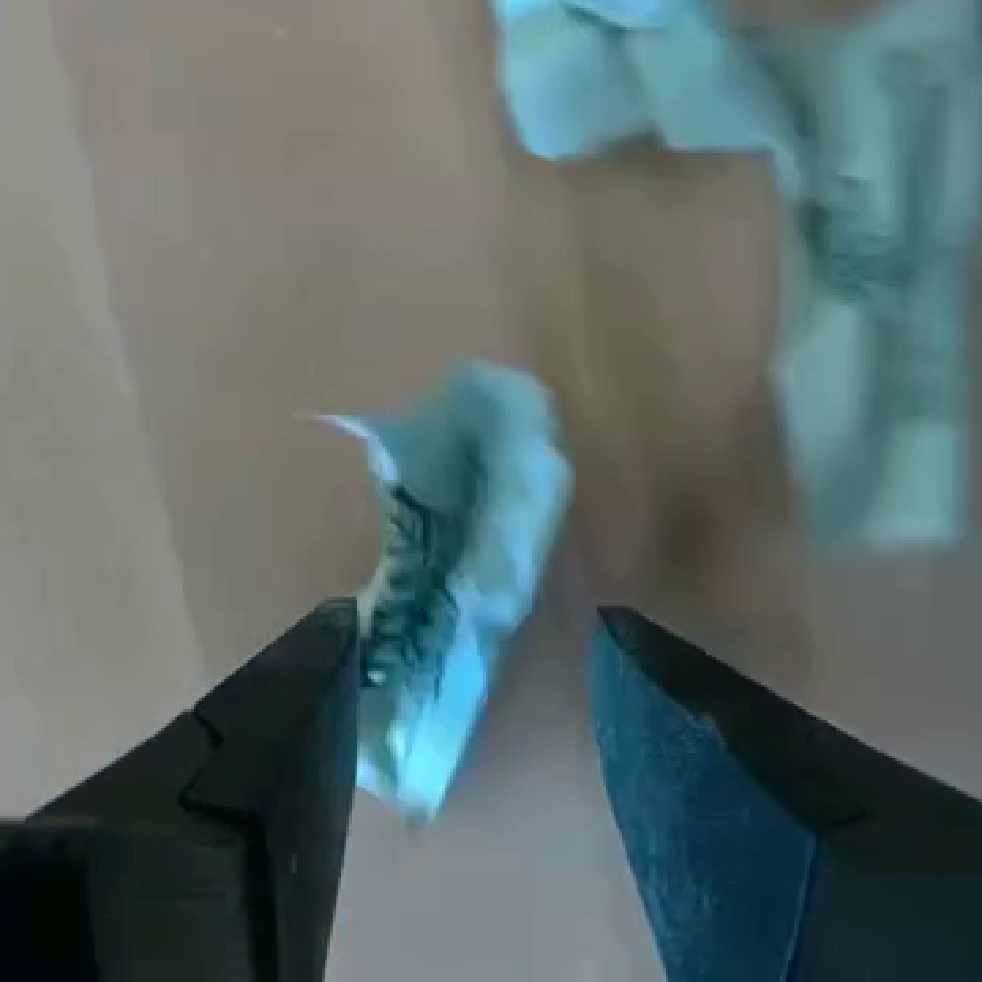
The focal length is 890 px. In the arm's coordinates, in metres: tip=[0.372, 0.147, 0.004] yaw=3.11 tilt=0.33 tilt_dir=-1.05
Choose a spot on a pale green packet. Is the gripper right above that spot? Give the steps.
Pale green packet: pixel (470, 467)
Spot straight below the gripper: (489, 654)
Gap right in the picture: about -0.002 m
Gap up in the picture: about 0.023 m
Picture right, in the arm's axes = (cos(yaw), sin(yaw)) = (cos(3.11), sin(3.11)) = (-1.000, 0.032)
Picture up, in the arm's axes = (-sin(yaw), cos(yaw)) = (-0.032, -1.000)
Move = gap right * picture right + gap up * picture up = -0.002 * (-1.000, 0.032) + 0.023 * (-0.032, -1.000) = (0.001, -0.023) m
Target = tip + move = (0.372, 0.147) + (0.001, -0.023) = (0.373, 0.124) m
Distance to move = sqrt(0.001^2 + (-0.023)^2) = 0.023 m
Lined up (within 0.02 m)? 0.023 >= 0.02, so no
